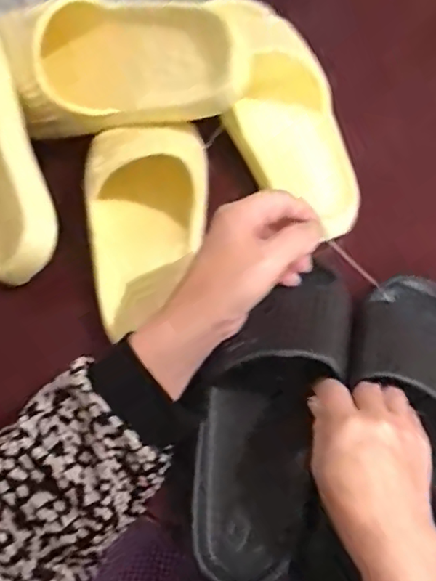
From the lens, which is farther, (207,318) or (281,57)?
(281,57)

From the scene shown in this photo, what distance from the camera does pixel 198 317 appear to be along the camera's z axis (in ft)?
1.222

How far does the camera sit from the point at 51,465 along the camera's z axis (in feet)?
1.143

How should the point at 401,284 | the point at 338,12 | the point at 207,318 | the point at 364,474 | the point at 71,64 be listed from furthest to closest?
the point at 338,12 > the point at 71,64 > the point at 401,284 > the point at 207,318 > the point at 364,474

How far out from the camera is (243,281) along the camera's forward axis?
0.368 m

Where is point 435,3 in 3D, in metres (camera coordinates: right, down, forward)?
(0.366, -0.459, 0.967)

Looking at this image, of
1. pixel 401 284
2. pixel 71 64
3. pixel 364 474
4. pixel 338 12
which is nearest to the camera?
pixel 364 474

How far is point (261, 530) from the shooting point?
548 millimetres

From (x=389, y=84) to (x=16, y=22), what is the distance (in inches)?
29.05

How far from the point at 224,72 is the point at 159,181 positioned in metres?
0.105

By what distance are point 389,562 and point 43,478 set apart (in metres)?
0.226

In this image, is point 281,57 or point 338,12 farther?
point 338,12

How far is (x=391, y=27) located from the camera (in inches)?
39.66

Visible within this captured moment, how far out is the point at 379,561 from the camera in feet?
0.980

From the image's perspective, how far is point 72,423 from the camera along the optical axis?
357 mm

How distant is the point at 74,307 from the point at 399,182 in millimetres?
768

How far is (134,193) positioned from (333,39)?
2.316 ft

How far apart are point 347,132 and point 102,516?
96.1cm

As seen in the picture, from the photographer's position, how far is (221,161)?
538 millimetres

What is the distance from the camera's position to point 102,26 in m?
0.540

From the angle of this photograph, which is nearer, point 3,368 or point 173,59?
point 173,59

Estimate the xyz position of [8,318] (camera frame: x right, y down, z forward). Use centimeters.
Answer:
(-21.5, 3.8, 60.6)

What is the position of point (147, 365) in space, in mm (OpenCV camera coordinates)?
(-46, 54, 374)
